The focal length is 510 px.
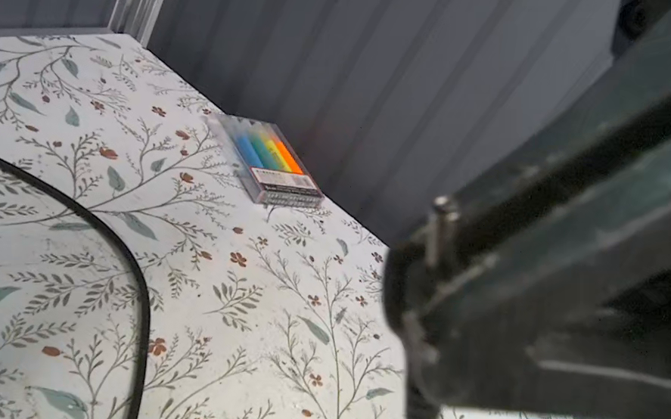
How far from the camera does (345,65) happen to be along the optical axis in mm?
637

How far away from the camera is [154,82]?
61.3 centimetres

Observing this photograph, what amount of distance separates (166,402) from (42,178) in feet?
0.66

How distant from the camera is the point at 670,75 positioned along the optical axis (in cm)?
7.6

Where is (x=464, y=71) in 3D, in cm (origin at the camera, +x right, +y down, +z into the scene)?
(14.8, -14.7, 59.1)

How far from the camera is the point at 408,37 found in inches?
23.72

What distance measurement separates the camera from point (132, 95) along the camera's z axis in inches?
22.11

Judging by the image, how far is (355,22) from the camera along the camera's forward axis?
618 mm

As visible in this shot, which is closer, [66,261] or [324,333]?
[66,261]

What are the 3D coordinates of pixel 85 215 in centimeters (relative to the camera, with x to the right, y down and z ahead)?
(-19.3, 0.5, 39.0)

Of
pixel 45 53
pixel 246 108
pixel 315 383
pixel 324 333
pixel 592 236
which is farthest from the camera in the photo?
pixel 246 108

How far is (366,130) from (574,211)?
1.949 feet

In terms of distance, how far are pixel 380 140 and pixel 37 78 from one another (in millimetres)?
379

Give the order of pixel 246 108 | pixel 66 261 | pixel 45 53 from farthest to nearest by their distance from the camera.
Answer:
pixel 246 108 > pixel 45 53 > pixel 66 261

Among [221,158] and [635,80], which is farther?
[221,158]

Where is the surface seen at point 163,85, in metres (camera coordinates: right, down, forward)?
(-0.210, -0.139, 0.620)

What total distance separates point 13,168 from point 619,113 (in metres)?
0.42

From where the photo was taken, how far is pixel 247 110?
2.296 ft

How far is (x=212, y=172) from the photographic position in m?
0.54

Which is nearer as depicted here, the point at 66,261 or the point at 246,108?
the point at 66,261

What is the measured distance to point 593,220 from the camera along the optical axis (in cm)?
6.2

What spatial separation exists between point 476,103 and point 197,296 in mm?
381

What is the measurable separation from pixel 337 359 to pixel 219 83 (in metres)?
0.42
